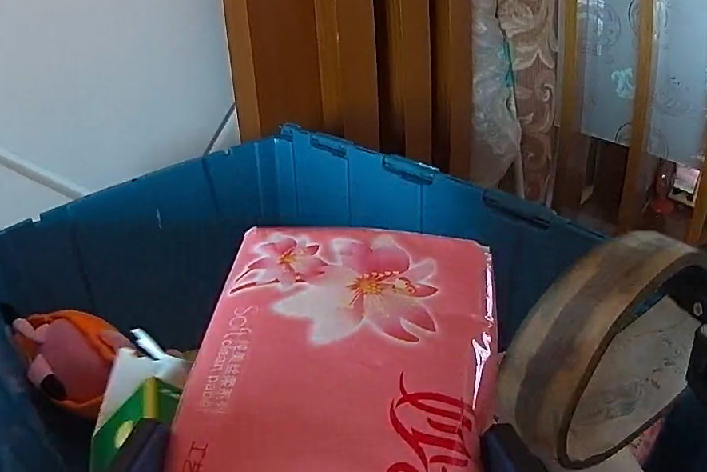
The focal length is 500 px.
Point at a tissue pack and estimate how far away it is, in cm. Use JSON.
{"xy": [340, 421], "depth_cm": 10.9}
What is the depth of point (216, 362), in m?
0.122
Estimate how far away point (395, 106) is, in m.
0.772
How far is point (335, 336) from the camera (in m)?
0.124
